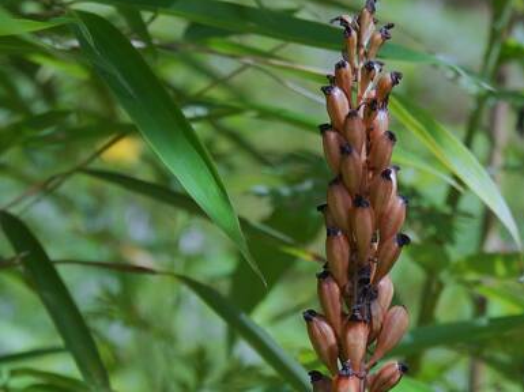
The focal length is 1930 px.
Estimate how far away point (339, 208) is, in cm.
50.9
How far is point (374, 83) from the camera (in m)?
0.529
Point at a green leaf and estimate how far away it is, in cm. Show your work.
Location: (159, 123)
Edges: (80, 11), (263, 281)
Size in the image = √((263 − 80)² + (281 − 11)²) = 326 px
Real size ≈ 9.6 cm
Depth = focal length × real size ÷ size in the image = 1930 × 9.6 ÷ 326 = 56.8 cm
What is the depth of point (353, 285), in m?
0.512
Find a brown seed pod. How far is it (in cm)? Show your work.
Location: (362, 227)
Edges: (361, 195), (364, 264)
Size in the image = √((364 − 361)² + (264 − 195)²) = 69 px
Real size ≈ 1.8 cm
Depth = focal length × real size ÷ size in the image = 1930 × 1.8 ÷ 69 = 50.3 cm
